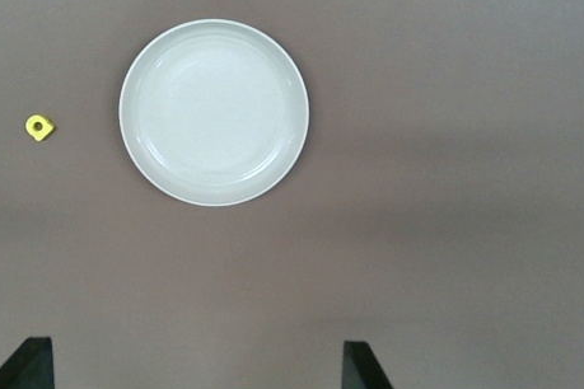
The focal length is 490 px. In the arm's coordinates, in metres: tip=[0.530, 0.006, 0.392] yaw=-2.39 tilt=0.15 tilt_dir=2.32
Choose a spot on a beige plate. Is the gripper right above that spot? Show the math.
Beige plate: at (214, 112)
Going straight down, the gripper lands at: (221, 131)
Gap right in the picture: about -0.007 m
Gap up in the picture: about 0.022 m
Picture right, in the arm's axes = (cos(yaw), sin(yaw)) = (cos(-2.39), sin(-2.39)) = (-0.731, -0.683)
Picture up, in the arm's axes = (-sin(yaw), cos(yaw)) = (0.683, -0.731)
Move = gap right * picture right + gap up * picture up = -0.007 * (-0.731, -0.683) + 0.022 * (0.683, -0.731) = (0.020, -0.011) m
Target = tip + move = (0.530, 0.006) + (0.020, -0.011) = (0.550, -0.005) m
Length of the move = sqrt(0.020^2 + (-0.011)^2) = 0.023 m
Lined up (within 0.02 m)? 0.023 >= 0.02, so no
